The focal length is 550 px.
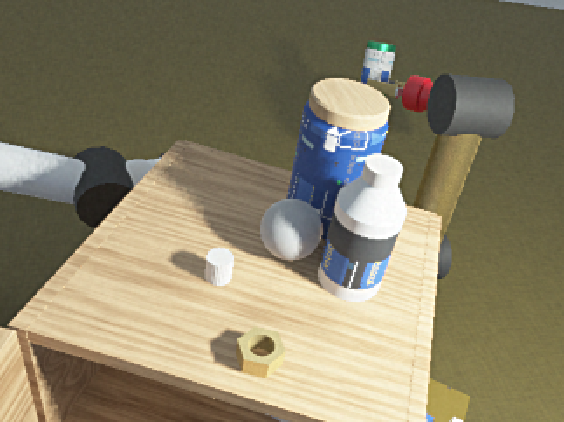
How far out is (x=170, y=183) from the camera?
22.71 inches

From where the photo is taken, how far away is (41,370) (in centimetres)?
45.6

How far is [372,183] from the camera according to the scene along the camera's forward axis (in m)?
0.422

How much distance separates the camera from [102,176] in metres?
0.734

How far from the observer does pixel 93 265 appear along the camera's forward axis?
474mm

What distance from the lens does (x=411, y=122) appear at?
1816 millimetres

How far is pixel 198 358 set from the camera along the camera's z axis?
41.5 centimetres

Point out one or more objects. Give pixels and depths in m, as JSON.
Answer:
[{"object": "nut", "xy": [261, 342], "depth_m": 0.424}, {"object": "jar", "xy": [336, 142], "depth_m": 0.467}, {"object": "bottle", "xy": [364, 231], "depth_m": 0.431}, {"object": "cap", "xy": [219, 265], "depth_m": 0.460}]

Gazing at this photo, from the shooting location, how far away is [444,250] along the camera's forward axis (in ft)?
3.352

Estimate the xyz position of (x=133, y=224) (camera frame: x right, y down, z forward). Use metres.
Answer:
(-0.135, 0.012, 0.521)
